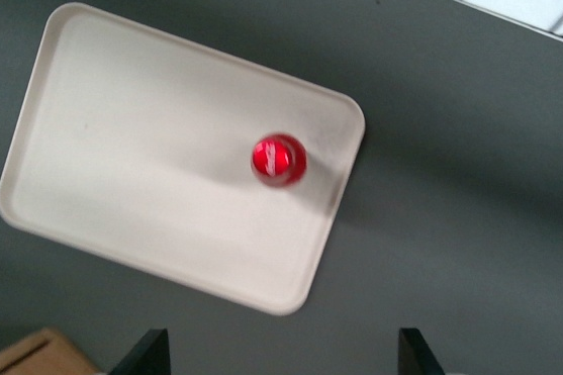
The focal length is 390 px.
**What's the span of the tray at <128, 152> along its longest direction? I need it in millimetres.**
It comes to about 385 millimetres.

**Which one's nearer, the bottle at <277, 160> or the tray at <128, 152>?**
The bottle is closer to the camera.

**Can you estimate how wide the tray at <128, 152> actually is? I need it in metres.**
Probably around 0.273 metres.

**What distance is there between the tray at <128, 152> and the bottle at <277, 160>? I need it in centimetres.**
Somewhere around 24.6 centimetres.

